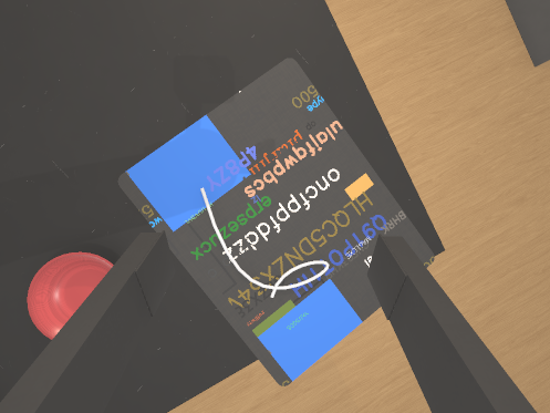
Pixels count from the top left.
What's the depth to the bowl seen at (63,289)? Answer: The bowl seen at (63,289) has a depth from the camera of 0.316 metres.
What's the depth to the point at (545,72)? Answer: The point at (545,72) has a depth from the camera of 1.313 metres.
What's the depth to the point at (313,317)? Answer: The point at (313,317) has a depth from the camera of 0.355 metres.
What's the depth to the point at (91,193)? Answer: The point at (91,193) has a depth from the camera of 0.325 metres.
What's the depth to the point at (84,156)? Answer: The point at (84,156) has a depth from the camera of 0.324 metres.
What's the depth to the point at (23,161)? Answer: The point at (23,161) has a depth from the camera of 0.316 metres.
